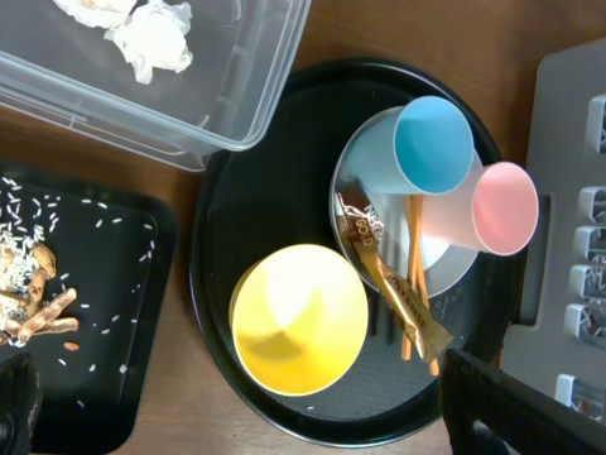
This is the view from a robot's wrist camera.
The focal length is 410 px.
- What distance is the pale round plate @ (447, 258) from the camera at?
- Roughly 16.7 inches from the viewpoint.
- Project the fingertip-to-brown-and-gold foil wrapper vector onto the approach axis: how long is it?
- 10.4 inches.
- how far do I still have to push forward to be even with the round black tray @ (261, 210)
- 10.4 inches from the fingertips.
- The yellow bowl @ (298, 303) — depth?
- 14.6 inches from the camera.
